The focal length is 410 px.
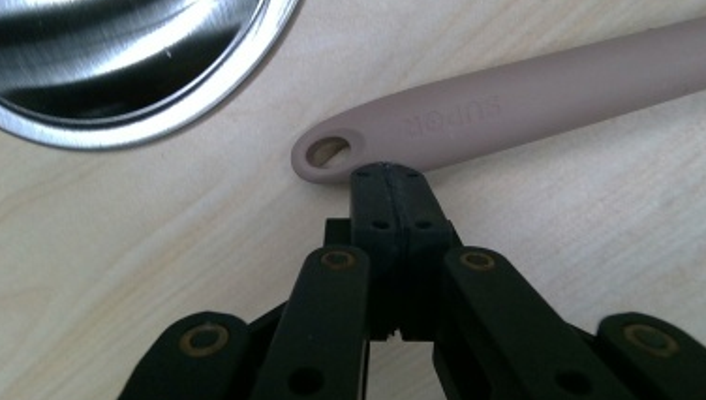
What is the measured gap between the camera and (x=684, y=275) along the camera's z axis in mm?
110

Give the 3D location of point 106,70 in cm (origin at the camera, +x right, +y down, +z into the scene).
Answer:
(-7.6, -4.0, 12.5)

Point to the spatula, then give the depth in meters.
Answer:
(541, 91), 0.102 meters

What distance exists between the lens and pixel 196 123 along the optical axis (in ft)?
0.409

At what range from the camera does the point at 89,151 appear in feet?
0.425

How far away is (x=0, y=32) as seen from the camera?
128 mm

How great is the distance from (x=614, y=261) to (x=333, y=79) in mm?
95

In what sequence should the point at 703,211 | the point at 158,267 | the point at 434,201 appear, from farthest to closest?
the point at 158,267, the point at 703,211, the point at 434,201

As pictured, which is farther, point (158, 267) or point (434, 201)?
point (158, 267)

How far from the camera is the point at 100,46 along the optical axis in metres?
0.124

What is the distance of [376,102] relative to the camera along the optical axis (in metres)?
0.100

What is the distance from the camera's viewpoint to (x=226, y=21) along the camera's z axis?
0.119m

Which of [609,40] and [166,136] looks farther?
[166,136]

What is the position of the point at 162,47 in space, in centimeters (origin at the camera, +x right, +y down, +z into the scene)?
(-5.7, -4.6, 12.2)

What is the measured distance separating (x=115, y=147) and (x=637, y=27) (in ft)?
0.508

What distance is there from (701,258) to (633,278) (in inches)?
0.71

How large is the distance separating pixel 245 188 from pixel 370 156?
0.152 feet

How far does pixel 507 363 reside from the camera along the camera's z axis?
0.052m
